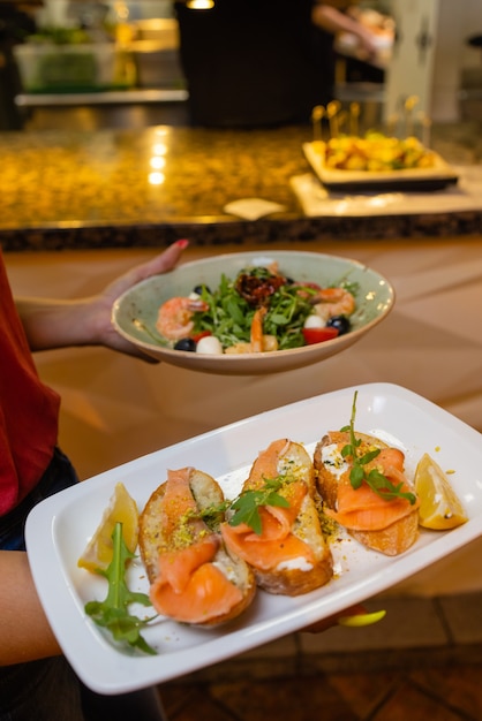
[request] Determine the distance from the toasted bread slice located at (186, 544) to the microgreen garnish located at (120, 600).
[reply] I'd say 0.062 m.
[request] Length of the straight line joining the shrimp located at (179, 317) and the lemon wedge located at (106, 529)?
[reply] ~0.284 m
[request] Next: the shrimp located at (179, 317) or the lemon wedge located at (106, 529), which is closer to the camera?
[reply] The lemon wedge is nearer.
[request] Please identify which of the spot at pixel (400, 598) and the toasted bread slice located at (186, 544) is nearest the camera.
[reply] The toasted bread slice located at (186, 544) is closer to the camera.
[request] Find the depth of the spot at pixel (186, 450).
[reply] It's about 0.797 m away.
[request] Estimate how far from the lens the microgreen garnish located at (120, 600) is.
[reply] I'd say 0.689 m.
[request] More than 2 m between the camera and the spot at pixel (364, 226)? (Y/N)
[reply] N
